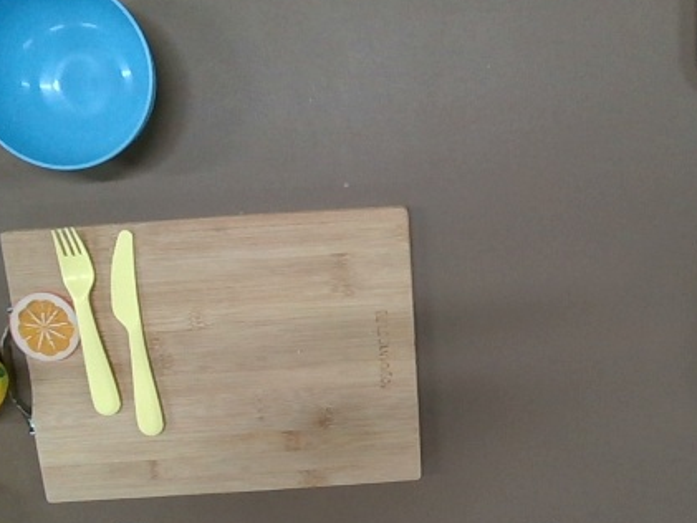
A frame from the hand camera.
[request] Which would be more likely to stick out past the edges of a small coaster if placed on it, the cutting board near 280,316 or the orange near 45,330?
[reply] The cutting board
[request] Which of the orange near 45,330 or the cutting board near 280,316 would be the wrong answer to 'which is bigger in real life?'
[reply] The orange
